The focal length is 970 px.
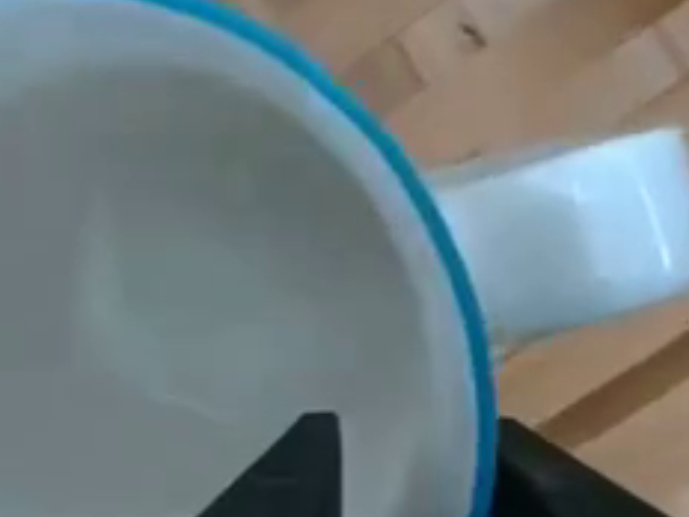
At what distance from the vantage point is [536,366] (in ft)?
1.194

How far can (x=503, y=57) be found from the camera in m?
0.350

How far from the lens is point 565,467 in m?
0.089

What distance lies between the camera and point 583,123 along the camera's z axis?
350 millimetres

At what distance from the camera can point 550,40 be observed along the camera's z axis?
1.141ft

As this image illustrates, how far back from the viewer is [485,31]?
13.73 inches
